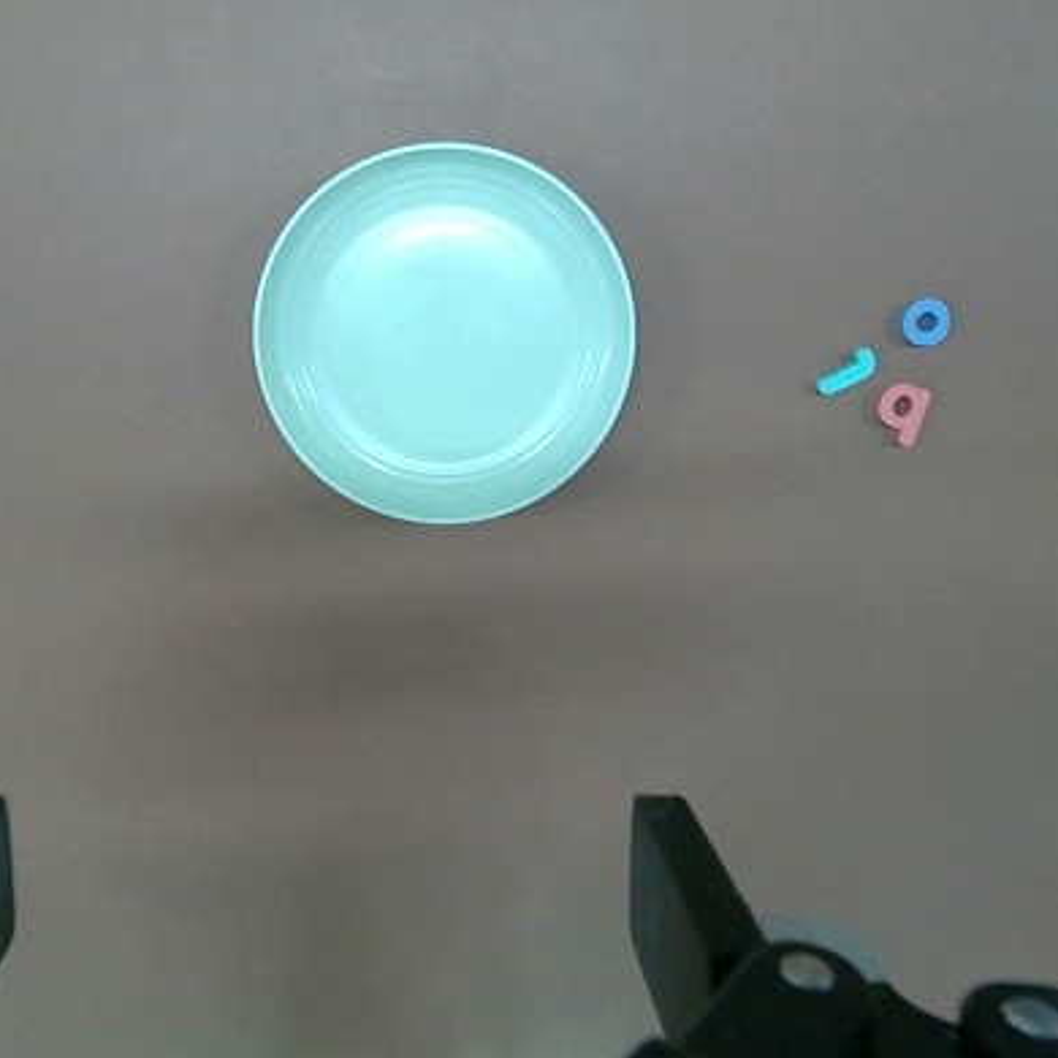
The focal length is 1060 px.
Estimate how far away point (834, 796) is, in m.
0.606
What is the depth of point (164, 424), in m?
0.584
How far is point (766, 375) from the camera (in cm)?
56.6
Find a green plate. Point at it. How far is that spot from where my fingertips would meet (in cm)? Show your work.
Where the fingertips would meet: at (324, 819), depth ≈ 16.4 cm
Green plate: at (446, 313), depth ≈ 56.2 cm
Ahead = object depth - fingertip depth = 56.2 - 16.4 = 39.8 cm
Right of the fingertips ≈ 4.0 cm
Down from the fingertips ≈ -12.0 cm
Straight-line distance = √(ahead² + right² + down²) = √(39.8² + 4.0² + (-12.0)²) = 41.8 cm
